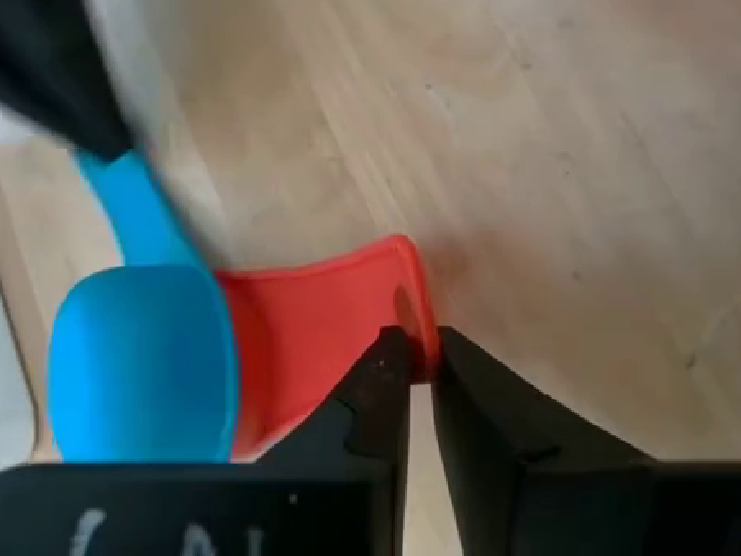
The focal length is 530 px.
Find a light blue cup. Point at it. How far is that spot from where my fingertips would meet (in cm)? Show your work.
Where the fingertips would meet: at (422, 358), depth ≈ 11.0 cm
Light blue cup: at (145, 386), depth ≈ 13.0 cm
Forward = object depth − fingertip depth = 13.0 − 11.0 = 2.0 cm
Right of the fingertips ≈ -6.6 cm
Down from the fingertips ≈ 1.1 cm
Straight-line distance = √(forward² + right² + down²) = √(2.0² + (-6.6)² + 1.1²) = 7.0 cm
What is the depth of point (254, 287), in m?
0.15
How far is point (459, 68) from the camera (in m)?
0.11
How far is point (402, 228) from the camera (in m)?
0.12
